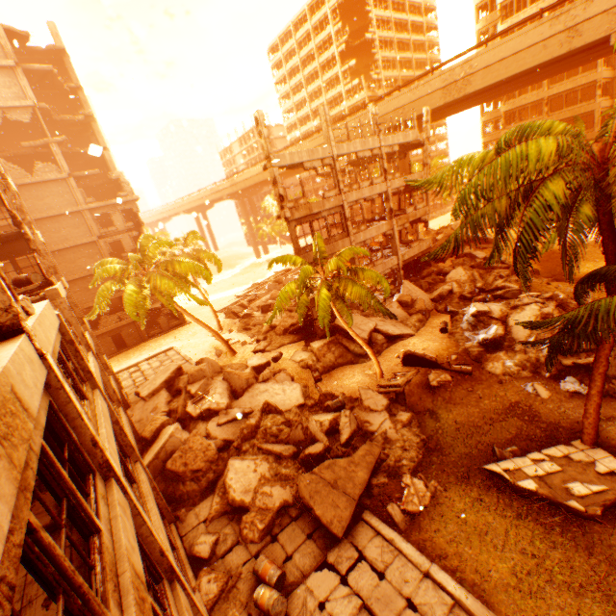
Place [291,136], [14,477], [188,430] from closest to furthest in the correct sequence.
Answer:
[14,477], [188,430], [291,136]

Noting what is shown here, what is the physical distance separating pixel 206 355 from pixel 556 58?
124 ft

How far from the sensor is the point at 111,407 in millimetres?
9992

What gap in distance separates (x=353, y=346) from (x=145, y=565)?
15.9m

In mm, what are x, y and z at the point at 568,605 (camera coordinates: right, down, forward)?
(6214, 7110, 7352)

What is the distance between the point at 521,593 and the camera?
306 inches

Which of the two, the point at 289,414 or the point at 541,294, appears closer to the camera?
the point at 289,414

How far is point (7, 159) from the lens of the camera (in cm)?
3045

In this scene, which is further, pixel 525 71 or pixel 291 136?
pixel 291 136

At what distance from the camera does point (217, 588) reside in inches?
366

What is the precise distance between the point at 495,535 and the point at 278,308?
11.4m

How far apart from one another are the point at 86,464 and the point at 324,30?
7259cm

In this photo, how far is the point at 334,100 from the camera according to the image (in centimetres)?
6197

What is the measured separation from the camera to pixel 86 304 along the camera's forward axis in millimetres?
32219

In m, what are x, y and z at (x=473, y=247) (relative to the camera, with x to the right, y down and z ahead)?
(16.96, -6.18, 31.64)

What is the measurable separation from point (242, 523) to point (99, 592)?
28.5 ft

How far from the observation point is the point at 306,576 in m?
9.36

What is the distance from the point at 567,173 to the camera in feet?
21.2

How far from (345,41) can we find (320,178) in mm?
32908

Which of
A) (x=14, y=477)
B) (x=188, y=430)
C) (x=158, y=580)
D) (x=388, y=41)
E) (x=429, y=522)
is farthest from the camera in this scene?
(x=388, y=41)

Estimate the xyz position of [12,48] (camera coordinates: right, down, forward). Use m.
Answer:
(-25.92, -22.71, 26.97)

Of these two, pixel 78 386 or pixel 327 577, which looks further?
pixel 327 577

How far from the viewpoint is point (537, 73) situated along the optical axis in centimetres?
2875
